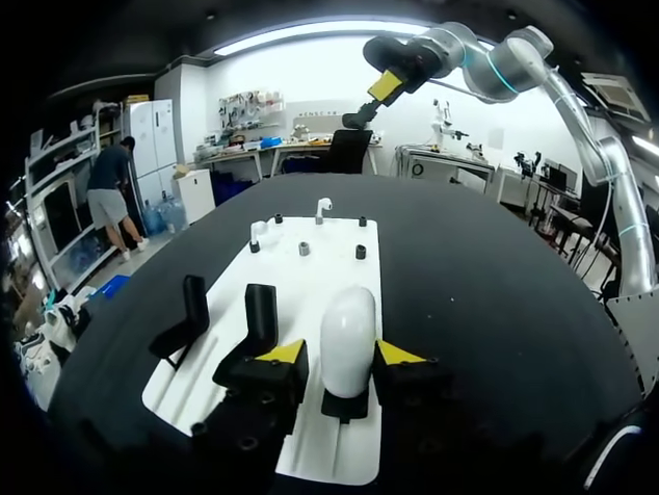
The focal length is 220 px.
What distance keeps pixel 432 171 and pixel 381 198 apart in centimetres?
270.0

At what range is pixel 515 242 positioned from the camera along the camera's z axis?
0.892 feet

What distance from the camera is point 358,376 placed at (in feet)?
0.271

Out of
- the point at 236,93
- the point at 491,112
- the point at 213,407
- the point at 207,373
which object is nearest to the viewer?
the point at 213,407

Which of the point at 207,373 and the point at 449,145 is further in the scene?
the point at 449,145

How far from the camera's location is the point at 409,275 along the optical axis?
212 millimetres

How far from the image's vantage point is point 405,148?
2.148 m

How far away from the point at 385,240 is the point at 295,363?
221mm

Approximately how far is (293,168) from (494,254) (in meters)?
2.616

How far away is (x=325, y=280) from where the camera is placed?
198 millimetres

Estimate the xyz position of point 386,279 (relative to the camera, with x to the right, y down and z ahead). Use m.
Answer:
(0.055, 0.031, 0.209)

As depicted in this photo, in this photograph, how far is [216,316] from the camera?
0.159m

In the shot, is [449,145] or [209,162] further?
[209,162]

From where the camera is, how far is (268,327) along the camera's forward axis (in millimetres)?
128

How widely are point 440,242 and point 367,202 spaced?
0.179m

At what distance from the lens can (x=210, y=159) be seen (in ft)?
8.561

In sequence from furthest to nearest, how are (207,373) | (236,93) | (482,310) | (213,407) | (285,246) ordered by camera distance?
1. (236,93)
2. (285,246)
3. (482,310)
4. (207,373)
5. (213,407)

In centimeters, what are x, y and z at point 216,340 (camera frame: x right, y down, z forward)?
(-8.6, 6.8, 13.8)

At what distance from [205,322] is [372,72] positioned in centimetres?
323.4

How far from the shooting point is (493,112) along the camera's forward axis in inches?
77.41

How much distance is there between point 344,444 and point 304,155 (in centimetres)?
287.6

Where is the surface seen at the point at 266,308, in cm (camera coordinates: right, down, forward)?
(-4.0, 3.8, 13.0)

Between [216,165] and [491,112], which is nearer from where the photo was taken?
[491,112]
